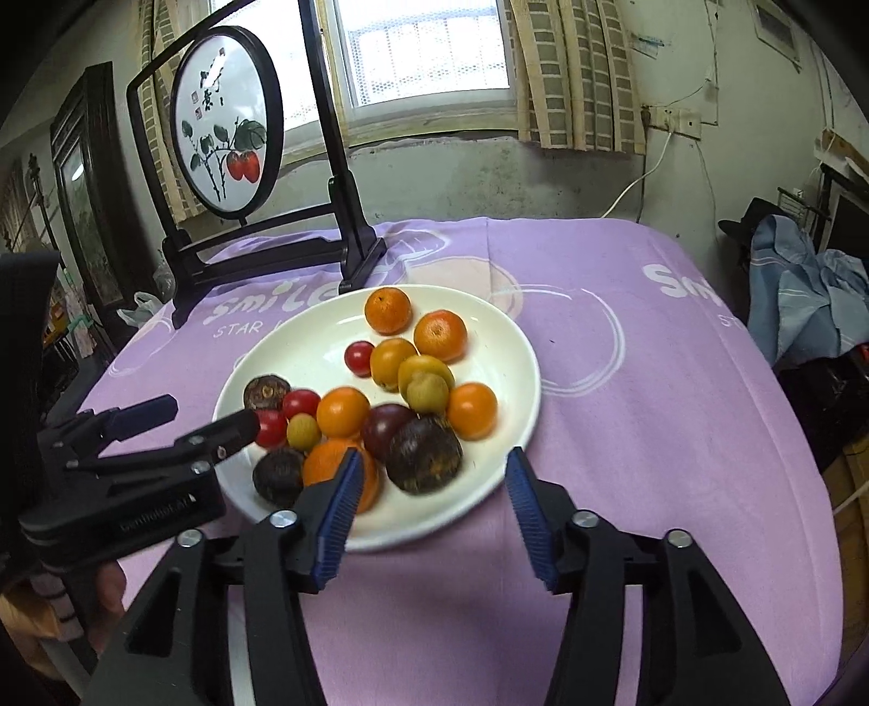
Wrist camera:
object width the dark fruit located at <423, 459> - 4 cm
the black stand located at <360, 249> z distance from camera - 40 cm
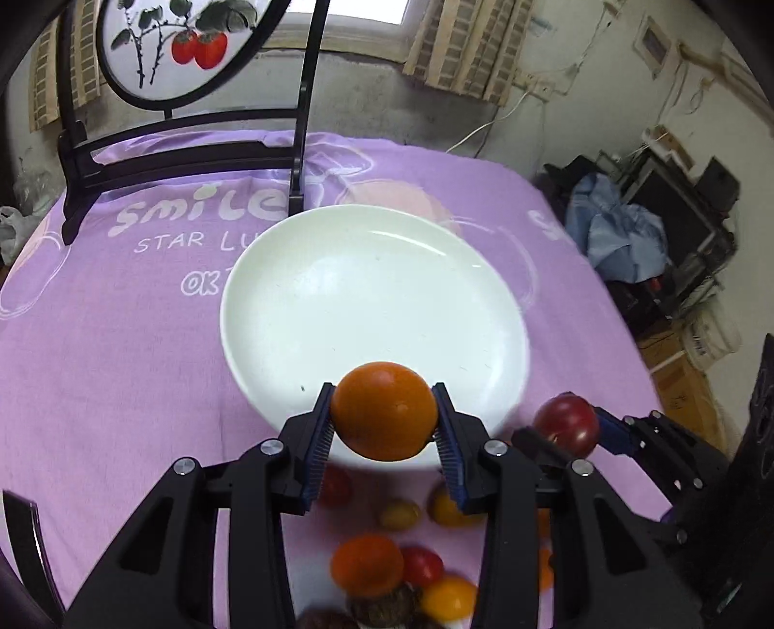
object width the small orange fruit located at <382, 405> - 4 cm
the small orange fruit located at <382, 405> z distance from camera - 9 cm
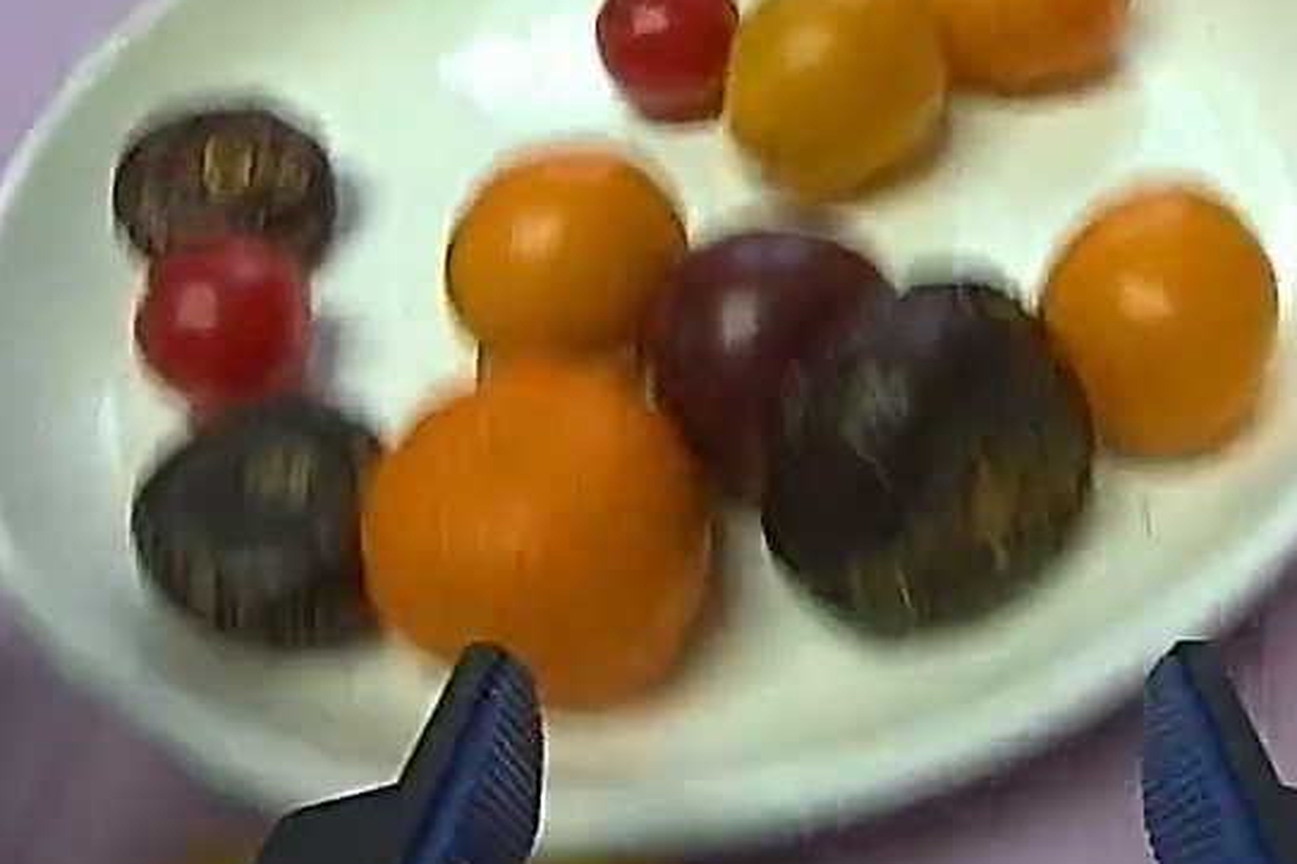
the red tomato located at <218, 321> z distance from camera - 22 cm
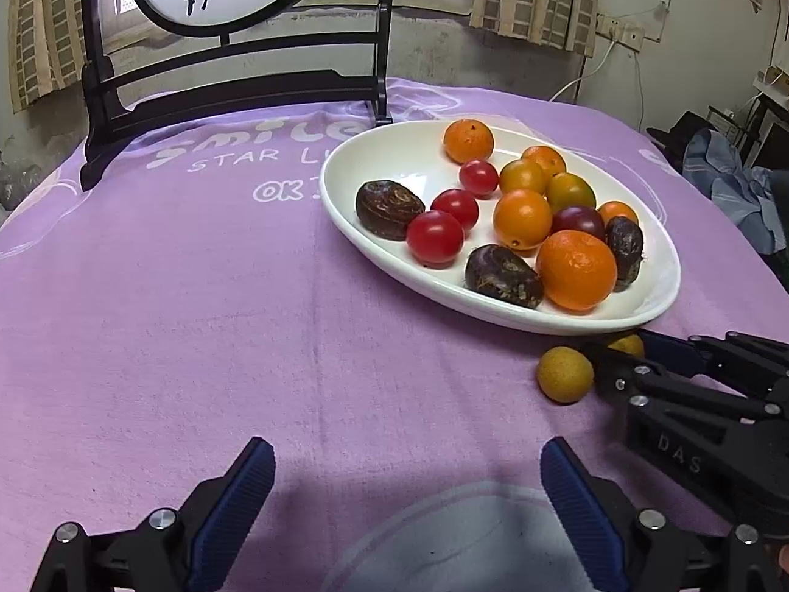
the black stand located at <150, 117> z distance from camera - 30 cm
